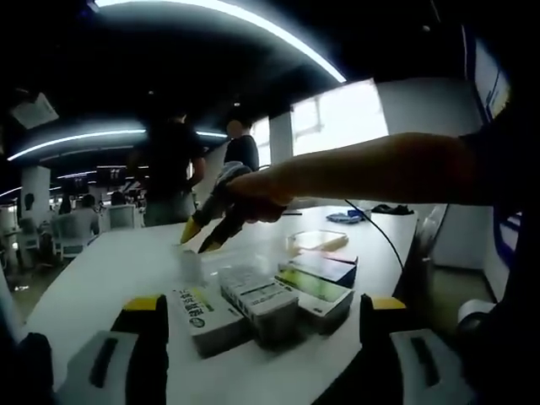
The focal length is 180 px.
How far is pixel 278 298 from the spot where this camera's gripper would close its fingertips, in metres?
0.067

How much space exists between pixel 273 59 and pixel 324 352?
2923mm

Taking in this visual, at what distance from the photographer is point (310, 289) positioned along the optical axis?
8.94 inches

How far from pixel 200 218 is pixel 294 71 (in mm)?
2880

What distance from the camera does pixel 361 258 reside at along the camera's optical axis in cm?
39.0

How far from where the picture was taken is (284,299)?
6.72 inches

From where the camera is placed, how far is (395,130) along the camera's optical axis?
1.604 meters

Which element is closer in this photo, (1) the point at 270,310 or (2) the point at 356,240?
(1) the point at 270,310

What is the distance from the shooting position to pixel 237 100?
9.486 ft

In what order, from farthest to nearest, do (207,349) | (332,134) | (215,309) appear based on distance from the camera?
(332,134) → (215,309) → (207,349)

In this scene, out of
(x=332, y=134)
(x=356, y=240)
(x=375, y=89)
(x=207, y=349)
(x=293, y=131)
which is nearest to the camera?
(x=207, y=349)

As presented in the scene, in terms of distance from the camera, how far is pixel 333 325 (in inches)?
7.07

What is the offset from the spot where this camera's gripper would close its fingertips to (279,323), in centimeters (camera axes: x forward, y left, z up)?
(3.6, -1.4, -6.5)

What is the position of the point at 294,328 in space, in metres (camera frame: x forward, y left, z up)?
(0.173, -0.029, -0.134)

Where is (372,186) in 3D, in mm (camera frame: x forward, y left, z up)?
(181, -121, 30)

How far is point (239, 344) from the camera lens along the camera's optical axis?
157 millimetres

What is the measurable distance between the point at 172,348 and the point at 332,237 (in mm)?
511

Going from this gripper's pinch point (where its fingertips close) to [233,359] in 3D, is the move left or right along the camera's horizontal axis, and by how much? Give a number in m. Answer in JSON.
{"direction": "left", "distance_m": 0.034}

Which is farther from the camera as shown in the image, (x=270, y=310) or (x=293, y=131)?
(x=293, y=131)

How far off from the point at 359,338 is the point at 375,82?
109.46 inches

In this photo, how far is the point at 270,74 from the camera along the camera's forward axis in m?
2.209

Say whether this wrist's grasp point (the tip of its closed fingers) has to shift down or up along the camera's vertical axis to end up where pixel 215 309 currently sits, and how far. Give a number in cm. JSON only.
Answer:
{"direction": "down", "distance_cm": 6.2}

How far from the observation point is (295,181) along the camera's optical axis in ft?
0.752

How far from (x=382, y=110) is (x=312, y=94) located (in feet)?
4.074

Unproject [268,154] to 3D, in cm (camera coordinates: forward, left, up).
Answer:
(333.1, 0.3, 111.4)

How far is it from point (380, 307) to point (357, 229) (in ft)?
2.286

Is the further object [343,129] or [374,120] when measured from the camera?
[343,129]
